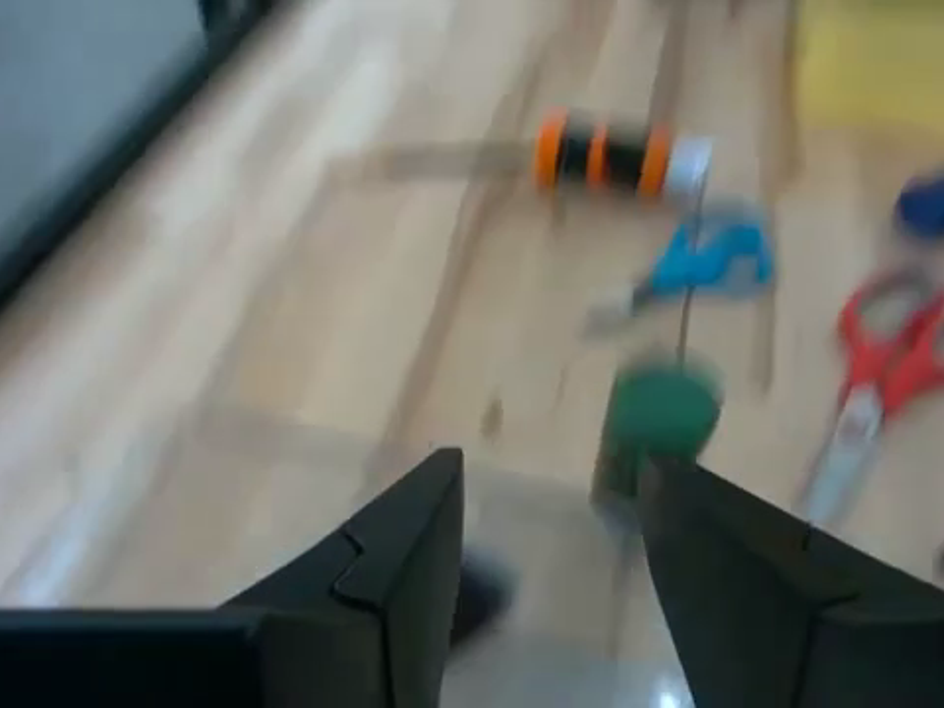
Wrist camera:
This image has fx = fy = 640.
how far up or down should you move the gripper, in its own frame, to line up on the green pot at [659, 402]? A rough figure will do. Move 0.02 m down.
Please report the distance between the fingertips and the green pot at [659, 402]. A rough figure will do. The gap is 0.09 m.
